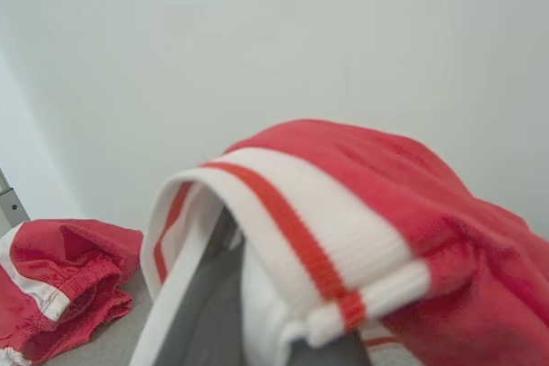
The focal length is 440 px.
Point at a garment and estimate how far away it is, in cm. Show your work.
Position in the image: (52, 272)
Edge pixels: (35, 363), (60, 220)
Size in pixels = √((60 − 35)² + (363 − 220)²) = 145 px
Real size ≈ 13.4 cm
Distance = focal length × real size / size in pixels = 440 × 13.4 / 145 = 40.7 cm
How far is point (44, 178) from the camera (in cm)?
116.7
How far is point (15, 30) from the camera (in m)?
0.976
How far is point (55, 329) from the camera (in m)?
0.406
